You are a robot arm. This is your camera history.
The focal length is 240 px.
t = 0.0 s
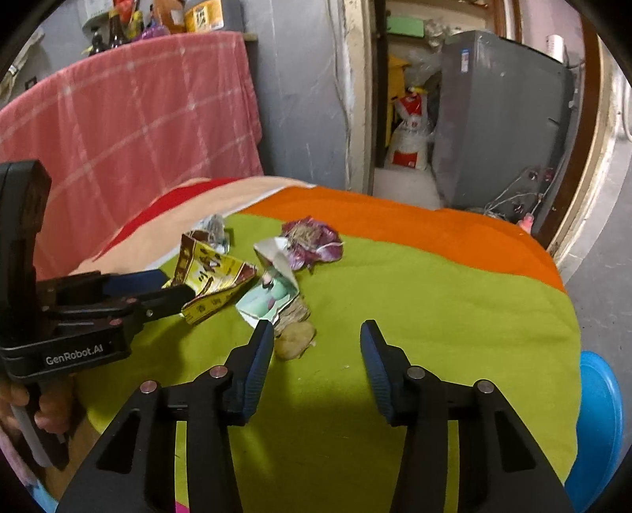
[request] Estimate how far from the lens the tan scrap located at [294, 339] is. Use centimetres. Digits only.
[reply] 13.3
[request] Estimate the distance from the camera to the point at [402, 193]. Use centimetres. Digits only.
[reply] 113.4
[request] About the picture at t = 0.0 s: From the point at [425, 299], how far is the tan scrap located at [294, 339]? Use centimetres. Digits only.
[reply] 8.3
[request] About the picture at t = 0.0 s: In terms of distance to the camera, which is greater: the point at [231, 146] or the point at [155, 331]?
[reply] point at [231, 146]
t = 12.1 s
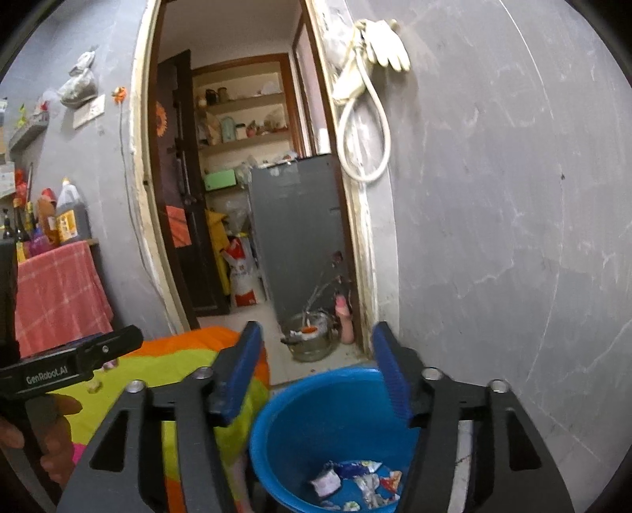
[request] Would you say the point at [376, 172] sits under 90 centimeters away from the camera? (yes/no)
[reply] Yes.
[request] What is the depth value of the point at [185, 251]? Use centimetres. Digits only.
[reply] 143.4
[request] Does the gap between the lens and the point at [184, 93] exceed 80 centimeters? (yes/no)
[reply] Yes.
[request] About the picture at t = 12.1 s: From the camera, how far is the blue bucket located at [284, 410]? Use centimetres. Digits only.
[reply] 31.8
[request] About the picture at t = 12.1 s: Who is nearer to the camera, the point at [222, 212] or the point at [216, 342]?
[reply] point at [216, 342]
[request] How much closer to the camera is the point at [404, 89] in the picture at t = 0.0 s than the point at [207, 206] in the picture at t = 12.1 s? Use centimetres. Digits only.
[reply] 65.5
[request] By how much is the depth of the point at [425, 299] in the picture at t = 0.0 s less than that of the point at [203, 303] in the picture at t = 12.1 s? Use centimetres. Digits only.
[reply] 139.3
